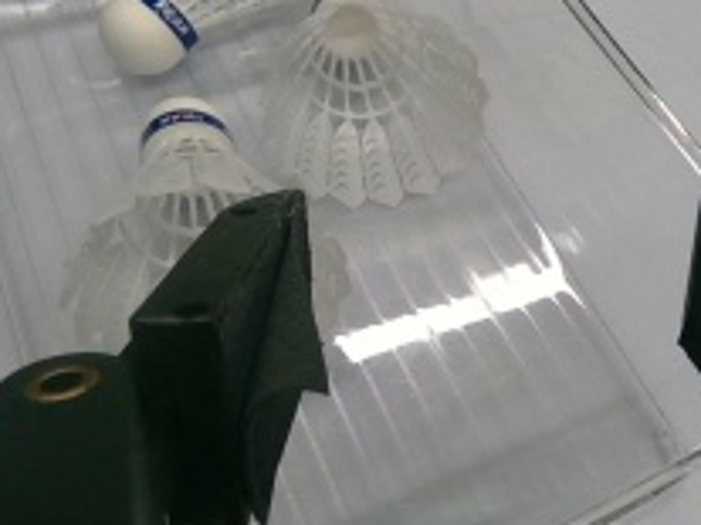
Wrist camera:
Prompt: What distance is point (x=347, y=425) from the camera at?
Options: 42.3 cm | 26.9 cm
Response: 26.9 cm

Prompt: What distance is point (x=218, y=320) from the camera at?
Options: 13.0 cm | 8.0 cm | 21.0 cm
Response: 8.0 cm

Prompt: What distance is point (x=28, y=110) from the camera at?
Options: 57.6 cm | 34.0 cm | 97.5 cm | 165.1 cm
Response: 34.0 cm

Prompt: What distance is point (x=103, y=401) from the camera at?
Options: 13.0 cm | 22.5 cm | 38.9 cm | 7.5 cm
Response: 7.5 cm

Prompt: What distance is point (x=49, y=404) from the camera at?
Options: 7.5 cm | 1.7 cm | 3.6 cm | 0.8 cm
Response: 7.5 cm

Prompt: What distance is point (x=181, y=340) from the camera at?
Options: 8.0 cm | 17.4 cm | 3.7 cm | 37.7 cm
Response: 8.0 cm

